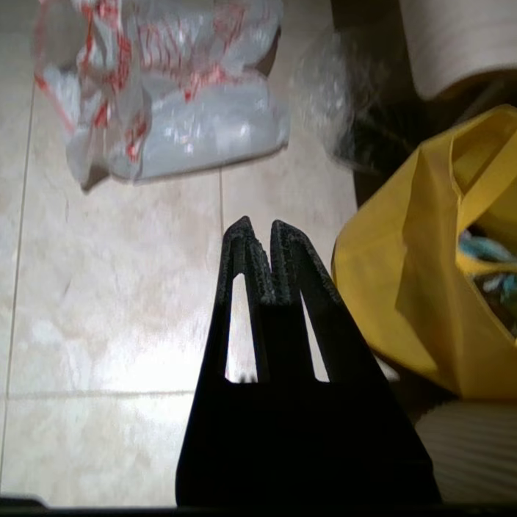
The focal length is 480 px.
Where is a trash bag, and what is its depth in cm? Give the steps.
Location: (194, 55)
Edges: (41, 88), (261, 74)
Apparent span = sqrt((261 - 41)**2 + (88 - 74)**2) = 220 px
Physical span ~ 33.9 cm
Distance = focal length * physical span / apparent span = 480 * 33.9 / 220 = 74.0 cm
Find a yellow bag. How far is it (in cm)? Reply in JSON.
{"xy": [495, 176], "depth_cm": 43.6}
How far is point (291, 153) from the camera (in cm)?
76.8
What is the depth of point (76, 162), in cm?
65.4
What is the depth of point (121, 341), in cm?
67.6
